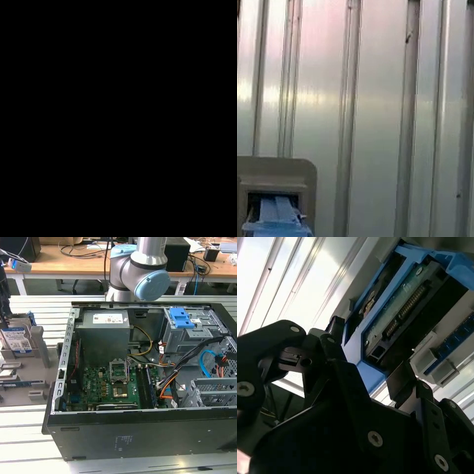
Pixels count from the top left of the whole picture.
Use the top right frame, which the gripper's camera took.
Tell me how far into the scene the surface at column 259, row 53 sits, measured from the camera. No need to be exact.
roughly 0.29 meters
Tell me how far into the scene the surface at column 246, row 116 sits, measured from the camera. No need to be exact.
roughly 0.28 meters
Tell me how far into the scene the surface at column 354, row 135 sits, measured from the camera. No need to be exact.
roughly 0.29 meters
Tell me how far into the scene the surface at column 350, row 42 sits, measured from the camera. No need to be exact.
roughly 0.30 meters
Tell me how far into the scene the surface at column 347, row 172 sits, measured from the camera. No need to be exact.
roughly 0.29 meters
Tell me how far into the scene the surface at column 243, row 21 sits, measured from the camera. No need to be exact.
roughly 0.28 meters
